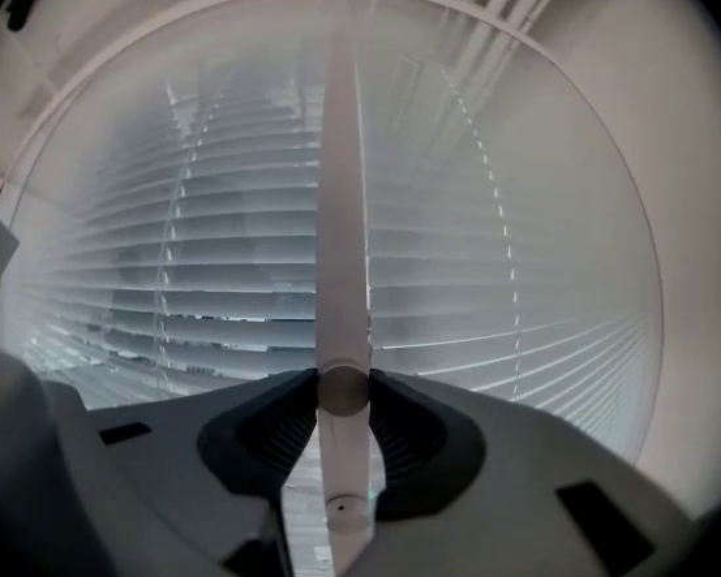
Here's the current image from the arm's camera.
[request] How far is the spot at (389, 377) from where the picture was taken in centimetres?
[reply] 10
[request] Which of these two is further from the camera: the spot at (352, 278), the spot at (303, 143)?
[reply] spot at (303, 143)
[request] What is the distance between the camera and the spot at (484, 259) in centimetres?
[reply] 17
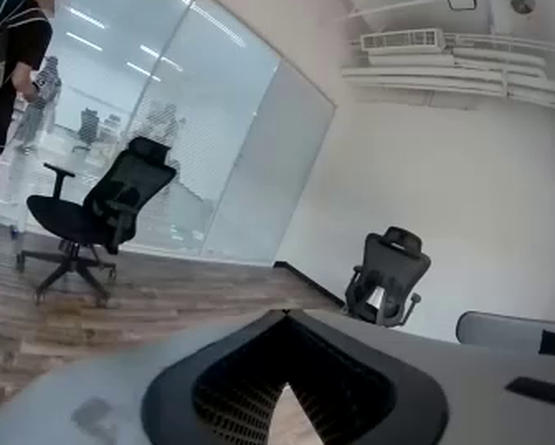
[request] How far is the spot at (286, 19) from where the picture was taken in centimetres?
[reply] 206
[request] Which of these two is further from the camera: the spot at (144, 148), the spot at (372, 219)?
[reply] spot at (372, 219)
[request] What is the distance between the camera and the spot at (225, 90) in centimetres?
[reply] 206
